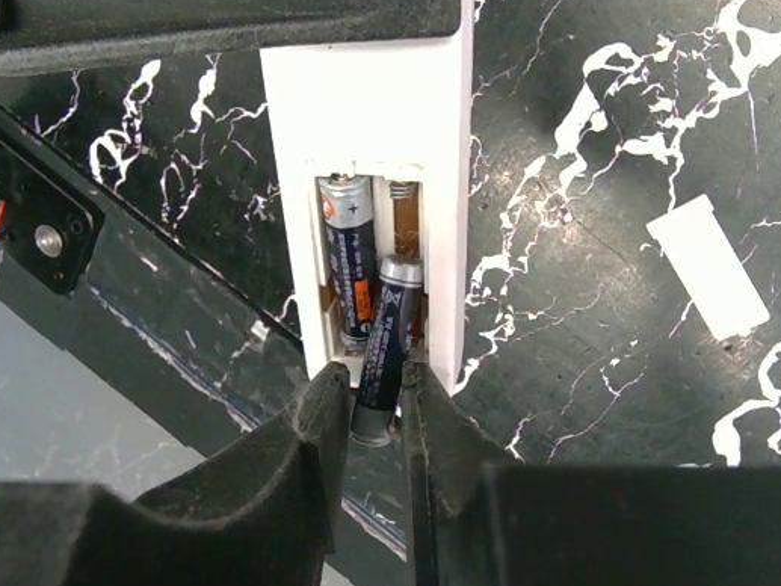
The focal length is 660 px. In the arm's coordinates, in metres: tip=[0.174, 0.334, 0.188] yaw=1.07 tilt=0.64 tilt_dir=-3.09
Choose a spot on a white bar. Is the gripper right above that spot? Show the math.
White bar: pixel (686, 233)
Going straight down, the gripper lands at: (371, 378)
Gap right in the picture ≈ 0.072 m
Gap up in the picture ≈ 0.000 m
Picture right, in the arm's axes = (cos(yaw), sin(yaw)) = (cos(1.07), sin(1.07)) = (0.480, 0.877)
Picture up, in the arm's axes = (-sin(yaw), cos(yaw)) = (-0.877, 0.480)
Move = gap right * picture right + gap up * picture up = 0.072 * (0.480, 0.877) + 0.000 * (-0.877, 0.480) = (0.035, 0.063) m
New position = tip + move = (0.174, 0.334) + (0.035, 0.063) = (0.209, 0.397) m
Length of the move = sqrt(0.035^2 + 0.063^2) = 0.072 m
Lined up (within 0.02 m)? 0.072 >= 0.02, so no
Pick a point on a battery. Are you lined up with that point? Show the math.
Battery: pixel (402, 271)
Going straight down, the gripper lands at: (371, 378)
Gap right in the picture ≈ 0.009 m
Gap up in the picture ≈ 0.027 m
Picture right, in the arm's axes = (cos(yaw), sin(yaw)) = (cos(1.07), sin(1.07)) = (0.480, 0.877)
Picture up, in the arm's axes = (-sin(yaw), cos(yaw)) = (-0.877, 0.480)
Move = gap right * picture right + gap up * picture up = 0.009 * (0.480, 0.877) + 0.027 * (-0.877, 0.480) = (-0.019, 0.021) m
New position = tip + move = (0.174, 0.334) + (-0.019, 0.021) = (0.155, 0.355) m
Length of the move = sqrt((-0.019)^2 + 0.021^2) = 0.028 m
Lined up (within 0.02 m)? 0.028 >= 0.02, so no
